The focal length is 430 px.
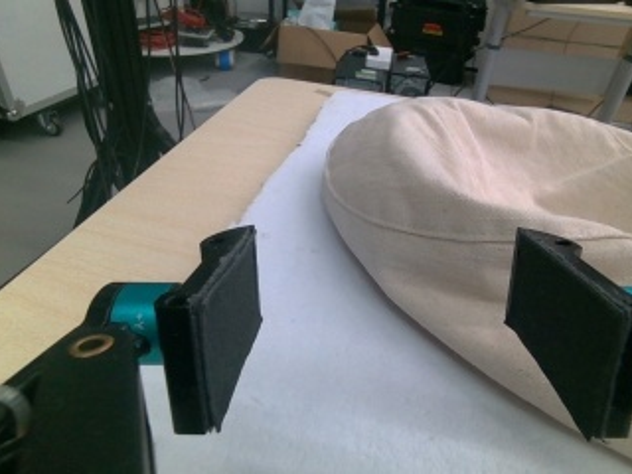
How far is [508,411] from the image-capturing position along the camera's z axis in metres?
0.145

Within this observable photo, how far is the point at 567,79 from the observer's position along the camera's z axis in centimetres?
171.1

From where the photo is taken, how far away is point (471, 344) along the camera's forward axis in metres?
0.151

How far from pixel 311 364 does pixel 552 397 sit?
0.084 meters

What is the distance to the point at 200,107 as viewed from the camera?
2.063 meters

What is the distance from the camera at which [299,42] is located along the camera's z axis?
91.12 inches

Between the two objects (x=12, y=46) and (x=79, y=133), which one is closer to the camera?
(x=12, y=46)

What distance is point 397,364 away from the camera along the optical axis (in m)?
0.159

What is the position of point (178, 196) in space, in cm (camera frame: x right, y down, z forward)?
(-8.5, -2.5, 27.2)

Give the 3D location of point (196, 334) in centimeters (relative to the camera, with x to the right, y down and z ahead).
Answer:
(-1.9, 1.6, 7.2)

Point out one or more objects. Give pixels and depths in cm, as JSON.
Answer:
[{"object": "cap", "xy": [518, 178], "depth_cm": 23.4}]

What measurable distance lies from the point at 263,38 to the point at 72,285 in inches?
114.06

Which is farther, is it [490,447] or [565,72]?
[565,72]

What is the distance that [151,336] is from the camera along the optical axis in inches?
3.02

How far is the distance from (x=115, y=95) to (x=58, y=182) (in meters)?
0.563

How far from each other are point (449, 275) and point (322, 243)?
3.02 inches

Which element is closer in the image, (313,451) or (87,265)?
(313,451)

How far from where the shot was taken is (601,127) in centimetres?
23.5
